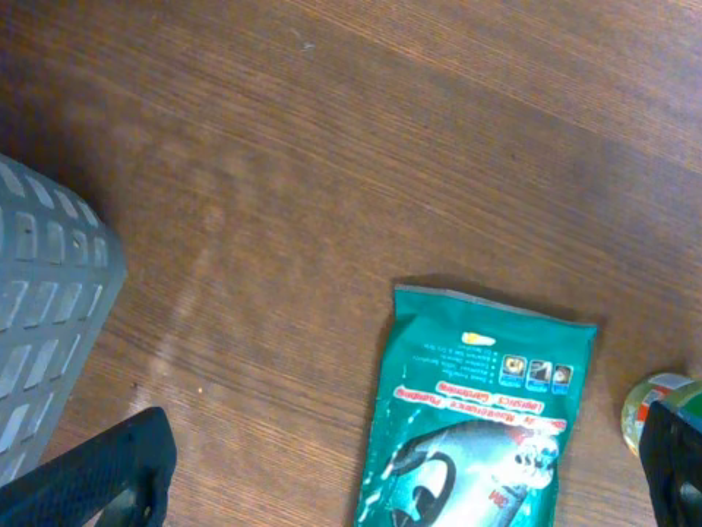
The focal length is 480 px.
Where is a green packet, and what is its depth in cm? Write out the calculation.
Pixel: (486, 360)
Endpoints: (377, 403), (568, 439)
Span in pixels = √((568 - 377)² + (439 - 403)²) = 194 px
Actual span ≈ 12.8 cm
Depth = focal length · actual span / span in pixels = 480 · 12.8 / 194 = 31.7 cm
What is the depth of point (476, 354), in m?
0.312
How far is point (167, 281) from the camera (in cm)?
33.0
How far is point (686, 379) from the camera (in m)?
0.306
